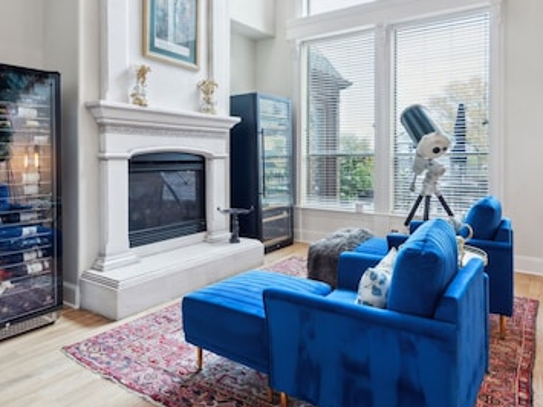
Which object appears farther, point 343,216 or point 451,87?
point 343,216

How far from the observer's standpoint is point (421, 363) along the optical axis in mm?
1538

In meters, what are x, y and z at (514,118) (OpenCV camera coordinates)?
(2.48, -0.89, 4.26)

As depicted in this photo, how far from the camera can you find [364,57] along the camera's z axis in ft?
16.8

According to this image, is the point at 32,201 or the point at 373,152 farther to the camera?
the point at 373,152

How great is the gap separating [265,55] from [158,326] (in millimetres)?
4234

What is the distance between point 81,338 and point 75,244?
2.63ft

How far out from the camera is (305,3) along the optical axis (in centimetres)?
552

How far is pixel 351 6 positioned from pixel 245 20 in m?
1.36

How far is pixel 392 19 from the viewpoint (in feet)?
15.7

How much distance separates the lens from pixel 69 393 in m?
2.21

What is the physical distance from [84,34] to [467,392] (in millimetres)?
3340

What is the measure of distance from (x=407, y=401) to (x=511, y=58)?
12.9 feet

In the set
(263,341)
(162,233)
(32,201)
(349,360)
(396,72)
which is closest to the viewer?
(349,360)

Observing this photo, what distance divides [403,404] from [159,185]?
9.52 feet

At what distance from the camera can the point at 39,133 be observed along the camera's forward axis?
288 centimetres

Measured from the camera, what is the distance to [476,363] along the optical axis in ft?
6.19

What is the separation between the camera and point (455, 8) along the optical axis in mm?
4387

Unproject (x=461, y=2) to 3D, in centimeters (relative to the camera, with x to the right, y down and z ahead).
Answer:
(205, -220, 434)

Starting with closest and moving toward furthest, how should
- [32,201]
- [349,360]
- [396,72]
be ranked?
[349,360] < [32,201] < [396,72]

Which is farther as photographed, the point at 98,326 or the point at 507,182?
the point at 507,182

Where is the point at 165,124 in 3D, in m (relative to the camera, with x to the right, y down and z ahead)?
(-0.96, -0.73, 3.70)

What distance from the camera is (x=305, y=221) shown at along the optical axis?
5.74 metres
